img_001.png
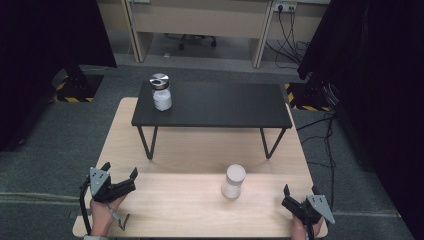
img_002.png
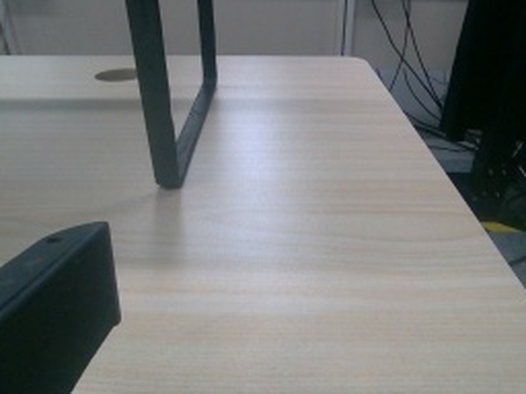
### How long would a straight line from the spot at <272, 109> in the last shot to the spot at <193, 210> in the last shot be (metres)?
0.164 meters

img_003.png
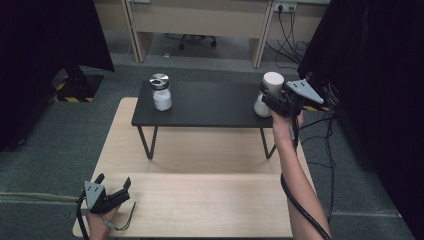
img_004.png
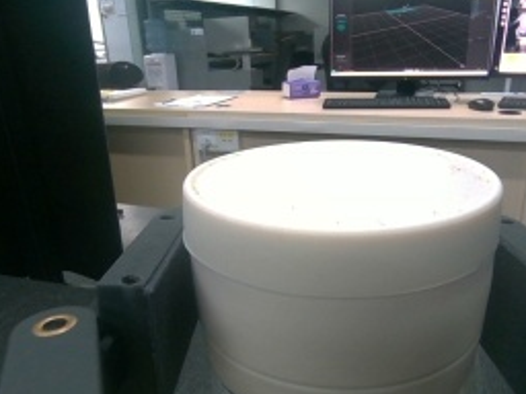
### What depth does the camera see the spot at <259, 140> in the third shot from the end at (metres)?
Close to 0.315 meters.

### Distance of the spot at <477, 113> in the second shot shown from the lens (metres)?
1.321 meters from the camera.

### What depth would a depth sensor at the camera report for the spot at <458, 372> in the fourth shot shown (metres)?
It's 0.073 meters away.

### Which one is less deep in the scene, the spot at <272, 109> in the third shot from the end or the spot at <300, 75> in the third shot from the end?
The spot at <272, 109> in the third shot from the end, it seems.

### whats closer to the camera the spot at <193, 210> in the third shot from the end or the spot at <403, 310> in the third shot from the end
The spot at <403, 310> in the third shot from the end is nearer the lens.

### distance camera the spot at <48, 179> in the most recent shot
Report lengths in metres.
Approximately 1.471 meters.

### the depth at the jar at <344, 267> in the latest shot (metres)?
Looks like 0.060 meters.

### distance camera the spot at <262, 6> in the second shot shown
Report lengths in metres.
Estimated at 1.500 meters.

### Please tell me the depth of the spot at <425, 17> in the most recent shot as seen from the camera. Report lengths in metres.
About 1.642 meters from the camera.

